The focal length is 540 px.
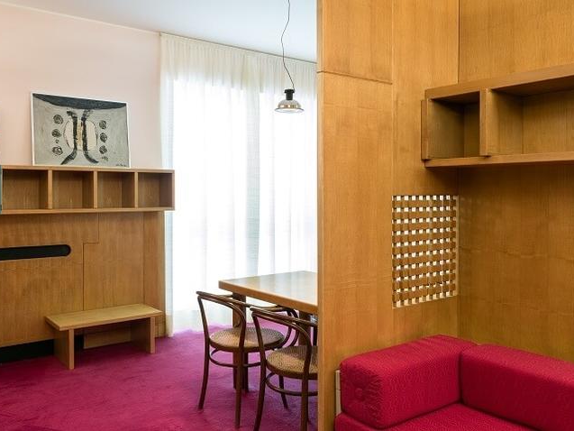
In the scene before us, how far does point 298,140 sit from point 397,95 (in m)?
3.82

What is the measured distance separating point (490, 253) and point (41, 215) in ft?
11.8

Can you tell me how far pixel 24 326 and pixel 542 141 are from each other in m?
4.12

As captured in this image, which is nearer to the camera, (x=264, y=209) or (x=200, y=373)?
(x=200, y=373)

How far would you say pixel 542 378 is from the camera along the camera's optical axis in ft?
6.46

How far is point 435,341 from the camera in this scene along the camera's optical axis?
2.37m

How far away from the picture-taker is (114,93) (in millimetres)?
4897

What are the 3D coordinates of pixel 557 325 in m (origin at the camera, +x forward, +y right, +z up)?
(2.30, 1.15, -0.47)

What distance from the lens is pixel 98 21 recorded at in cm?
477

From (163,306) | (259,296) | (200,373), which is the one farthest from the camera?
(163,306)

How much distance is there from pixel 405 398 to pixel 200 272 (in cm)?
361

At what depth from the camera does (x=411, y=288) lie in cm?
247

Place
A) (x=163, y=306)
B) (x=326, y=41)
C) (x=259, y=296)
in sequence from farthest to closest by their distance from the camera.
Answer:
(x=163, y=306)
(x=259, y=296)
(x=326, y=41)

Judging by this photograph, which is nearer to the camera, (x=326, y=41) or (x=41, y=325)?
(x=326, y=41)

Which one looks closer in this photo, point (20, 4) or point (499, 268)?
point (499, 268)

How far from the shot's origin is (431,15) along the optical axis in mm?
2515

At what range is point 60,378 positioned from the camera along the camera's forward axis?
402 centimetres

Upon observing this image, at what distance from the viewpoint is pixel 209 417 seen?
3.31 m

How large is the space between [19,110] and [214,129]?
1799mm

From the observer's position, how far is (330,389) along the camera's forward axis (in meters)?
2.19

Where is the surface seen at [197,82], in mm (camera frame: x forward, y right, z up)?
(5317, -884, 1317)

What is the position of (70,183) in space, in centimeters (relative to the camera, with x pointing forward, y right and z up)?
(466, -188, 28)

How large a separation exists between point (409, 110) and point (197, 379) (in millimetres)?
2607
